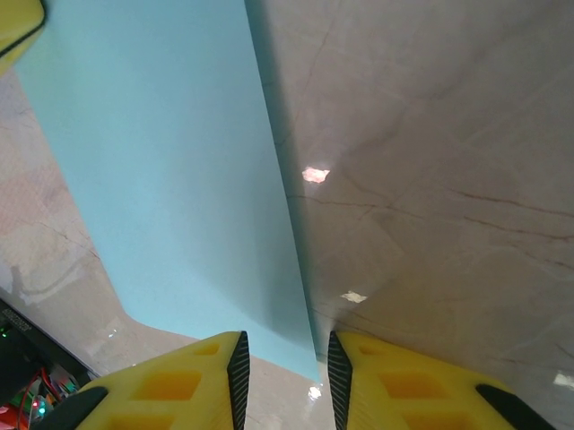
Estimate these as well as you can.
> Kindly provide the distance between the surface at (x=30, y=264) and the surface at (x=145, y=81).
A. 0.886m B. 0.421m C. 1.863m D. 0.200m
D. 0.200m
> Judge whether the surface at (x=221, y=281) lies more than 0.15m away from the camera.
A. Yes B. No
B. No
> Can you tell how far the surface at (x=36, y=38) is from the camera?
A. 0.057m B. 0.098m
B. 0.098m
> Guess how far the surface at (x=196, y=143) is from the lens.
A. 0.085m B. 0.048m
A. 0.085m
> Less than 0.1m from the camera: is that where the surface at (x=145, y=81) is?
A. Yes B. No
A. Yes
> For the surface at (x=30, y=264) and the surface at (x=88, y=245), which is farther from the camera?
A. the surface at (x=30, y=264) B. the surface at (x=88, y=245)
A. the surface at (x=30, y=264)
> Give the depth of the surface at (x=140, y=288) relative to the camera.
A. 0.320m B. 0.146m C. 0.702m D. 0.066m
B. 0.146m
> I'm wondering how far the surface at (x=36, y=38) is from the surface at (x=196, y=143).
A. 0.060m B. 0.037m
A. 0.060m
